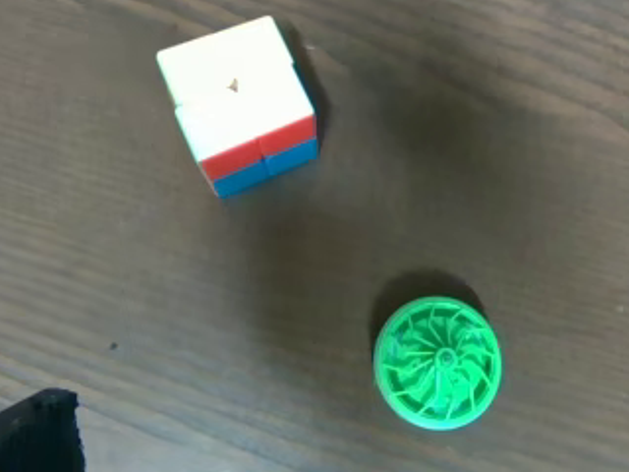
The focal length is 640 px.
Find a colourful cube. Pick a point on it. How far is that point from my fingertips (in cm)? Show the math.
Where the fingertips would meet: pixel (370, 426), depth ≈ 9.5 cm
Colourful cube: pixel (228, 73), depth ≈ 25.0 cm
Ahead = object depth - fingertip depth = 25.0 - 9.5 = 15.5 cm
Right of the fingertips ≈ -5.7 cm
Down from the fingertips ≈ -8.3 cm
Straight-line distance = √(ahead² + right² + down²) = √(15.5² + (-5.7)² + (-8.3)²) = 18.5 cm
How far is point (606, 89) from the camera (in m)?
0.327
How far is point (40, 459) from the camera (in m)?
0.088
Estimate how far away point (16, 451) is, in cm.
8.4
